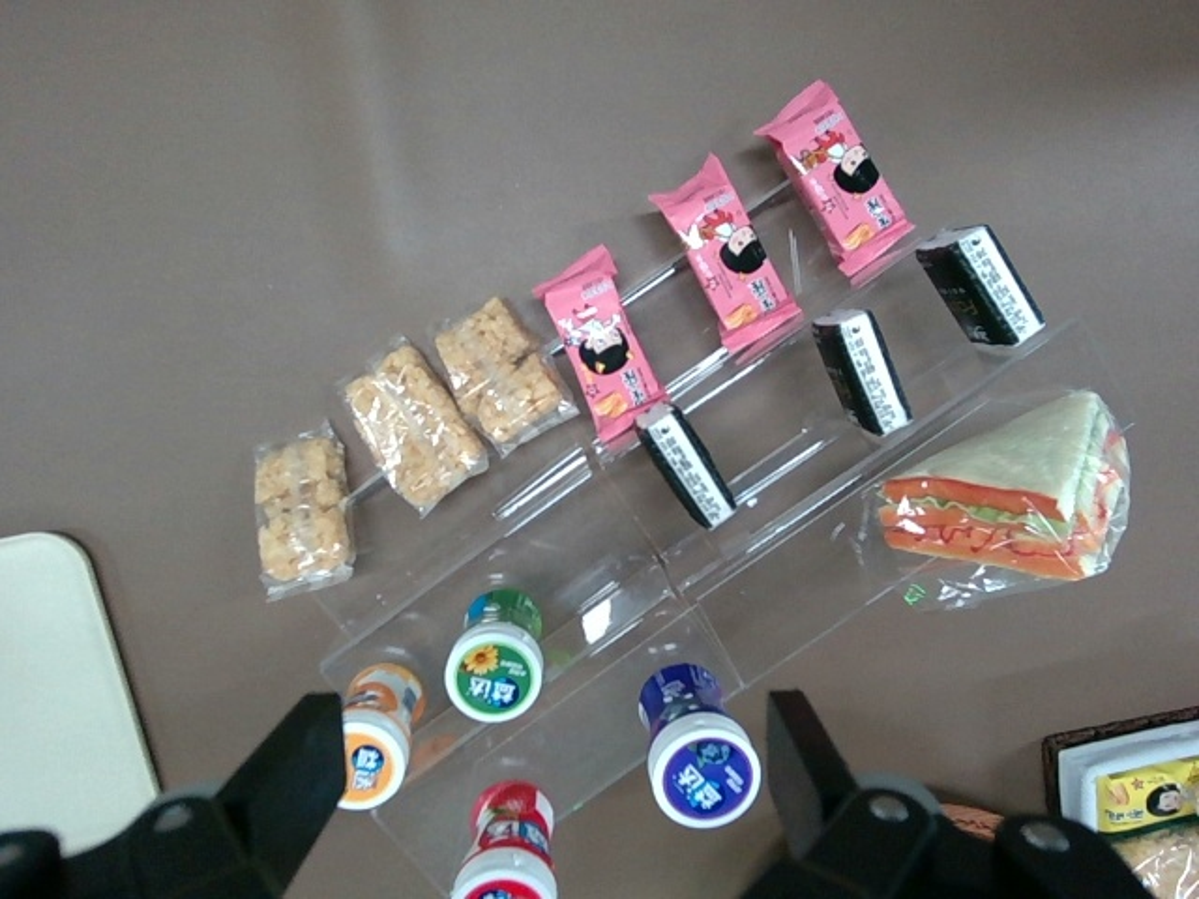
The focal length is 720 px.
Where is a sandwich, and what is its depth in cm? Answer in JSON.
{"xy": [1025, 497], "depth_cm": 33.7}
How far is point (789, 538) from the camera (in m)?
0.44
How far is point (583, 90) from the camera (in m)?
0.53
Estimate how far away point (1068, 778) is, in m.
0.61
